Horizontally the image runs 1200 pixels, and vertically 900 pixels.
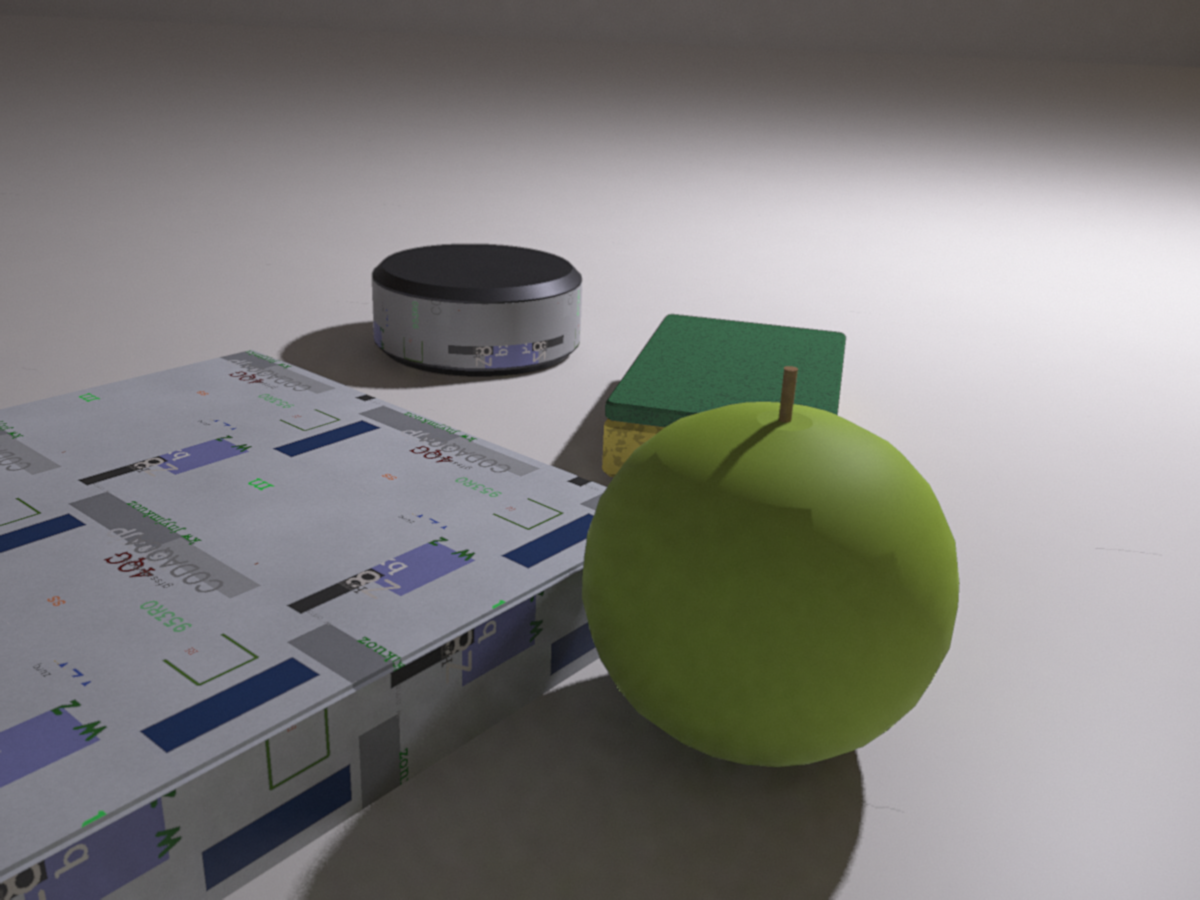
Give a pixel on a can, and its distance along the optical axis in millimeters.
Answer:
(476, 309), 407 millimeters

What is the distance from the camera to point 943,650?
0.654 feet

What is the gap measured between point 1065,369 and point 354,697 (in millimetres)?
373

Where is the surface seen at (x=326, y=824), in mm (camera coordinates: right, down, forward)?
(-48, 66, 193)

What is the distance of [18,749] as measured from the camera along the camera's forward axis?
0.17 meters

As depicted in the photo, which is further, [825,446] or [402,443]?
[402,443]

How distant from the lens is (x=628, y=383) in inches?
13.63

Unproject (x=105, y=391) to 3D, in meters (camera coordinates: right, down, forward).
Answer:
(-0.142, -0.017, 0.314)

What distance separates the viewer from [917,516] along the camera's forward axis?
19.3cm

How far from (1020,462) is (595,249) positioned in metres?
0.33

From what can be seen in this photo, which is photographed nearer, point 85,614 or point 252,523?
point 85,614

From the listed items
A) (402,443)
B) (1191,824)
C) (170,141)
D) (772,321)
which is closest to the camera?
(1191,824)

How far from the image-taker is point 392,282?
41.8cm

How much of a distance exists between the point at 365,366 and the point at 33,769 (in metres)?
0.27

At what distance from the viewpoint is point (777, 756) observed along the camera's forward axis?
0.20 metres

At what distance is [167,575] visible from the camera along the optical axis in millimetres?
220

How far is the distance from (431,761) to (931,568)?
0.10 meters

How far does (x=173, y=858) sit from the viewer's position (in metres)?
0.17
